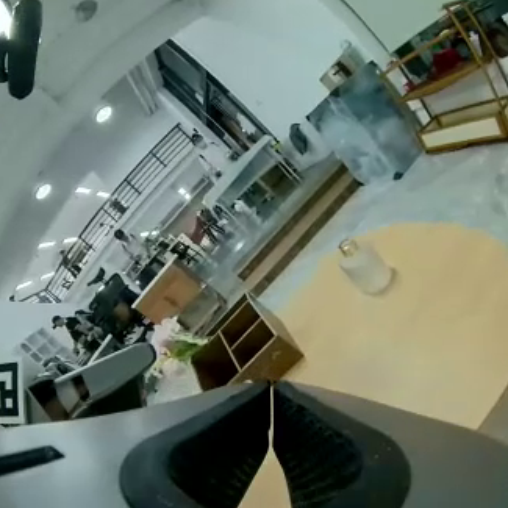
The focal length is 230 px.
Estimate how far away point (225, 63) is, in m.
2.705
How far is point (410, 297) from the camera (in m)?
0.330
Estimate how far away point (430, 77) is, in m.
1.224
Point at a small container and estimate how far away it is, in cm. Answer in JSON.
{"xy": [369, 274], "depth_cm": 37.5}
